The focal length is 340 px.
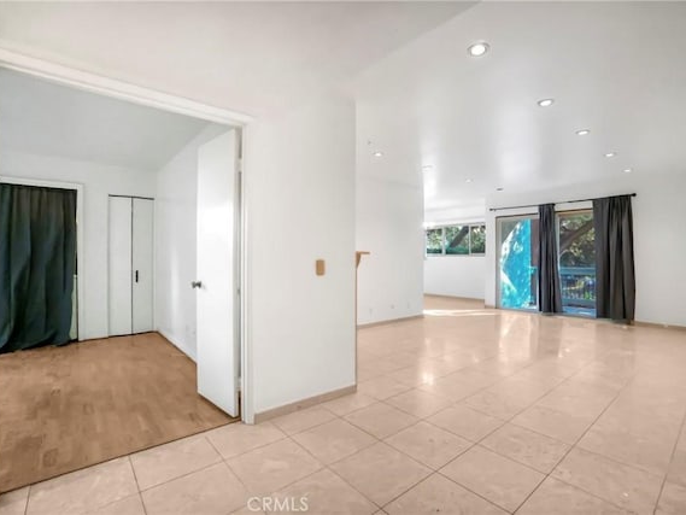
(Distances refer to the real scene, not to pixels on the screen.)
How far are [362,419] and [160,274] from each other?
426cm

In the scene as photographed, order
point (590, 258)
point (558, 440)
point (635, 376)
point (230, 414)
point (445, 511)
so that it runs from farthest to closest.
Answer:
1. point (590, 258)
2. point (635, 376)
3. point (230, 414)
4. point (558, 440)
5. point (445, 511)

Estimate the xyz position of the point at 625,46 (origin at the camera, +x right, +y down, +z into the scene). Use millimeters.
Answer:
(1904, -1422, 2204)

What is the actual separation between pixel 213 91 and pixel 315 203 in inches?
42.4

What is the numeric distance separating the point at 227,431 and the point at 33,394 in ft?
6.82

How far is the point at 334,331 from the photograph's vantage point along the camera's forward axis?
2993 mm

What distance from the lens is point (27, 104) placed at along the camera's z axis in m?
3.33

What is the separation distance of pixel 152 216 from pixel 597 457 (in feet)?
20.8

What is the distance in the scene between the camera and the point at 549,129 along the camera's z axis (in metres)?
3.71

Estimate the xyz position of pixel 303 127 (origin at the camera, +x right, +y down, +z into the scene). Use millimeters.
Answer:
(-320, -1070, 2820)

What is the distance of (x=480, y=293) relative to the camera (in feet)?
30.2

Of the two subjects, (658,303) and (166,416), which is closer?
(166,416)

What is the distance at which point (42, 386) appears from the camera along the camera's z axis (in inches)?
134

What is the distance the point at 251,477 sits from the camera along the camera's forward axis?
6.36 ft

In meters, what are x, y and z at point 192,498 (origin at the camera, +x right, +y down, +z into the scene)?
(-0.76, 1.23, 1.78)

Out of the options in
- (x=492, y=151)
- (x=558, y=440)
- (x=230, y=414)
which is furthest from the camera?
(x=492, y=151)

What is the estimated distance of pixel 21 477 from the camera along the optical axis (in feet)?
6.59

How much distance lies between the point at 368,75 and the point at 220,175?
4.73 ft

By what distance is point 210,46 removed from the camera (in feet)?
5.62

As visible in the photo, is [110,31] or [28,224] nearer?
[110,31]

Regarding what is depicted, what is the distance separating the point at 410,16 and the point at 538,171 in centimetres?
513

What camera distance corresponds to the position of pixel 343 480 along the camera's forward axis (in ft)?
6.16

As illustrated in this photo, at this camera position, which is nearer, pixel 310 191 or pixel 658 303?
pixel 310 191
